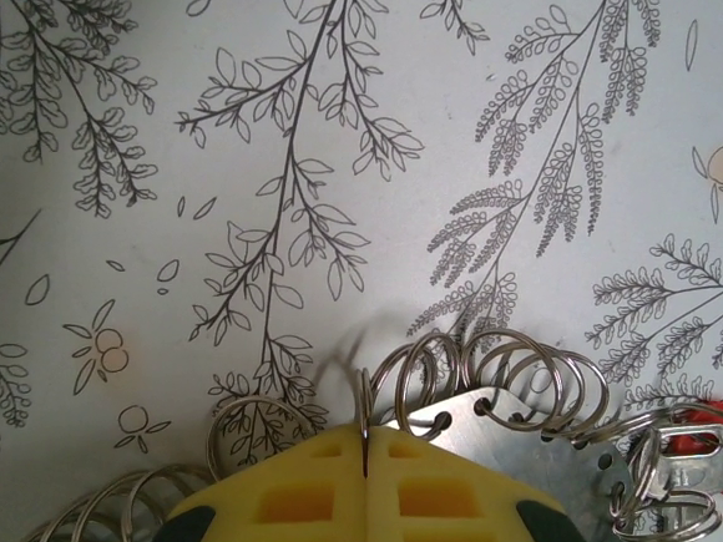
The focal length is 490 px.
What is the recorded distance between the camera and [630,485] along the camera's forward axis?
123 mm

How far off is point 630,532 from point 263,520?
4.13 inches

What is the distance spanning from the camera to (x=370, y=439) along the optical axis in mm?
83

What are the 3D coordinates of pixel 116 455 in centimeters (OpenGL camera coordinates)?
(-4.9, -3.7, -9.6)

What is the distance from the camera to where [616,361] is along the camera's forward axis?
0.119m

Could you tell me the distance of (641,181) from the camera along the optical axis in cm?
11.4

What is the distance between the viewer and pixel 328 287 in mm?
101

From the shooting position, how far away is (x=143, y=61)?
0.089m

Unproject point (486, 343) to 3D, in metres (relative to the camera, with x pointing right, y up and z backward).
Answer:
(0.029, -0.017, -0.111)

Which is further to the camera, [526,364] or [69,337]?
[526,364]

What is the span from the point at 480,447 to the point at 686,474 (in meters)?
0.057

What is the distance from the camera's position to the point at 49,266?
89 millimetres

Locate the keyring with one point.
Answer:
[520,444]

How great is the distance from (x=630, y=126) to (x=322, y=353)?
8.7cm

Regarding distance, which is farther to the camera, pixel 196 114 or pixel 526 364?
pixel 526 364

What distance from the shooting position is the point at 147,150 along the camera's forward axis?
0.298 feet

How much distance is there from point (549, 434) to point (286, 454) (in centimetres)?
6.9
